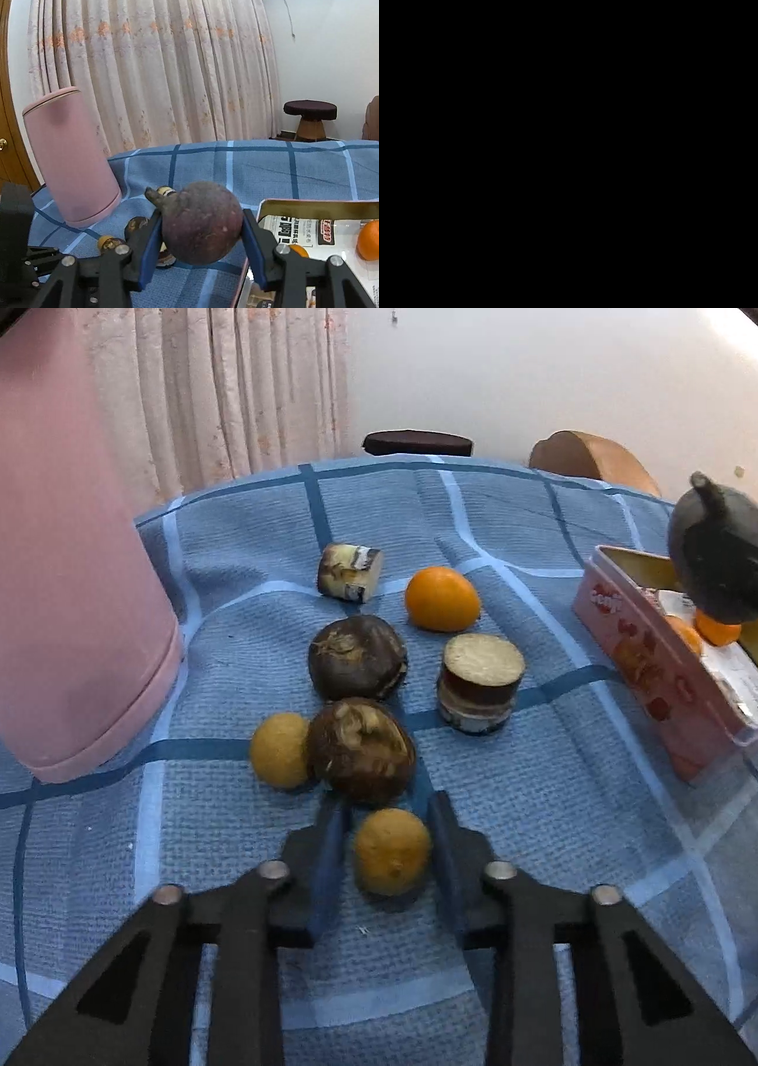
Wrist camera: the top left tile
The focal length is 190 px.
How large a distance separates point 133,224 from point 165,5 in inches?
54.77

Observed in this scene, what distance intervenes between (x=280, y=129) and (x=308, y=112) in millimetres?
784

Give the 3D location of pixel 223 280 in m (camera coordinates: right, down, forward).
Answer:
(0.032, 0.124, 0.153)

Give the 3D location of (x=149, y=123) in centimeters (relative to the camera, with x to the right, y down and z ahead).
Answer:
(-25.8, -19.6, 119.9)

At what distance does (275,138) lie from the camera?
2278 millimetres

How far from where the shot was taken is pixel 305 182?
0.819ft

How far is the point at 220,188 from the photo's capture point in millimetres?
102

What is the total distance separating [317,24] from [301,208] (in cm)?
250.7

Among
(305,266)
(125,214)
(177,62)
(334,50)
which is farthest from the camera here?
(334,50)

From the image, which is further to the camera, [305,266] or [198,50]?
[198,50]

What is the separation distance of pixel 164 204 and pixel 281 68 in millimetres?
2612

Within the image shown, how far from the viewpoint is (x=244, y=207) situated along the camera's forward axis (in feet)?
0.824

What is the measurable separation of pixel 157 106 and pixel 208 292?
45.56 inches

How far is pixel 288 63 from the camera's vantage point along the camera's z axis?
6.573ft

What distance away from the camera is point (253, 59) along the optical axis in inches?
70.81

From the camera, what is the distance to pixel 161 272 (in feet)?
0.597

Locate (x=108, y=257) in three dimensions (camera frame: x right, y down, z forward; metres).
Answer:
(-0.037, 0.045, 0.069)

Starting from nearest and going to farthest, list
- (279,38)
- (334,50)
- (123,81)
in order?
1. (123,81)
2. (334,50)
3. (279,38)

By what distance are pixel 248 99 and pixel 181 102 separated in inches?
35.40

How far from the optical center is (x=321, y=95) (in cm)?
185.9

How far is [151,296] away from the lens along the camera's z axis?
0.151 metres

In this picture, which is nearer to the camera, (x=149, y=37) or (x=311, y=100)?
(x=149, y=37)

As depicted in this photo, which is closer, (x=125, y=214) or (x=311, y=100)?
(x=125, y=214)
